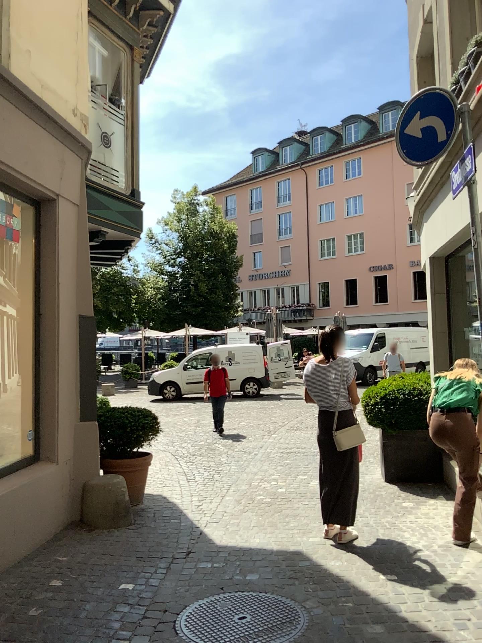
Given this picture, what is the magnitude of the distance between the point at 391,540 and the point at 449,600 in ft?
3.31

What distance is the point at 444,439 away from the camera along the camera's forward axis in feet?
13.1

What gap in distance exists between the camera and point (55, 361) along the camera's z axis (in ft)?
15.0

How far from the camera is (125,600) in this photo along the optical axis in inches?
126

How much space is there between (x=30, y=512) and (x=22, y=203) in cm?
245

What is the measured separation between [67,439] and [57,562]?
1.10m

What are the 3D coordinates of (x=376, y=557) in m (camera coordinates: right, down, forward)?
(0.93, 1.64, 3.69)

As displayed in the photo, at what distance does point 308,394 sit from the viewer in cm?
438

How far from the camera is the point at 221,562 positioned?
12.2ft

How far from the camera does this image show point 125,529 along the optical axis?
14.7ft

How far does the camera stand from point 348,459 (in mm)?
4238

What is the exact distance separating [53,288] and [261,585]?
9.49ft

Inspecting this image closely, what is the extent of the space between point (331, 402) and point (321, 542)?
1.07 m

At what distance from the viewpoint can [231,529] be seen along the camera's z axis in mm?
4430

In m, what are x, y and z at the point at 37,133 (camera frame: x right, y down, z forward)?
(-1.64, -1.50, 4.29)

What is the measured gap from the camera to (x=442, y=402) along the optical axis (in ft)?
13.1

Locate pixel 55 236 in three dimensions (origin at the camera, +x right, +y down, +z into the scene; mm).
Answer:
(-1609, -719, 4594)

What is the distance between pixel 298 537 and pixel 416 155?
3079 mm
